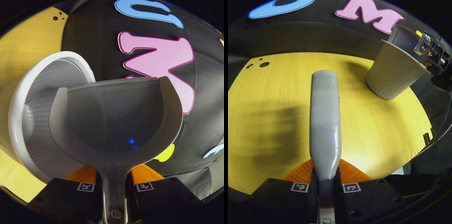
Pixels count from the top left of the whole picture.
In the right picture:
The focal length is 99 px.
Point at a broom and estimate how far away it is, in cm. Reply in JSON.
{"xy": [325, 121], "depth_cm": 11.1}
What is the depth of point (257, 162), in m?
0.180
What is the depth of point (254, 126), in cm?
22.7
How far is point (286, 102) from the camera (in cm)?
28.4
